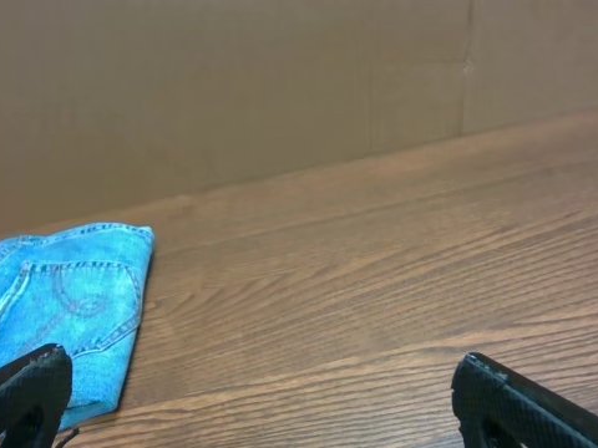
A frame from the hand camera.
Please give distance of pixel (59, 212) from pixel (424, 173). Measure in inches. Tell me briefly. -> Best guess: 20.8 inches.
At which pixel can you see a brown cardboard wall, and how far away, in inches? -> (241, 87), 21.4 inches
Pixel (113, 141) and pixel (121, 423): which is further from the camera? Answer in a sentence. -> Pixel (113, 141) is further away.
